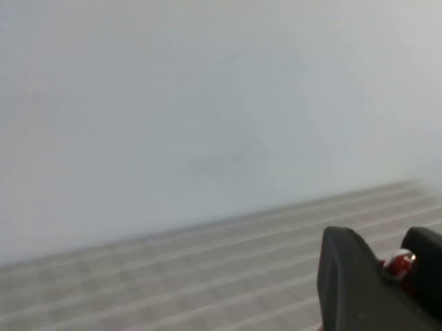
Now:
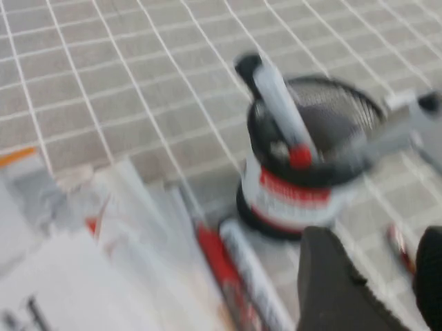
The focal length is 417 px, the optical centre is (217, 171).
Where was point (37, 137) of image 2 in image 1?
out of view
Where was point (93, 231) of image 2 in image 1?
out of view
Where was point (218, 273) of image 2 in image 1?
out of view
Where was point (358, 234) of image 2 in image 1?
out of view
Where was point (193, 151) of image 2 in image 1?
out of view
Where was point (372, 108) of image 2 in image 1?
out of view
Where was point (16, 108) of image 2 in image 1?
out of view
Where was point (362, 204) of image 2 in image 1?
out of view
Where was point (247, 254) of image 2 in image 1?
out of view
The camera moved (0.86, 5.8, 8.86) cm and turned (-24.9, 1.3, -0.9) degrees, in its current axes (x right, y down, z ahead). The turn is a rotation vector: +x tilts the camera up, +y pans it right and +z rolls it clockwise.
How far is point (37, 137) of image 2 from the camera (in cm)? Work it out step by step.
Same point in image 1: out of view, so can't triangulate
Depth ≈ 36.5 cm
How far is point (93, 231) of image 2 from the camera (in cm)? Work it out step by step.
Same point in image 1: out of view, so can't triangulate
Depth ≈ 27.3 cm
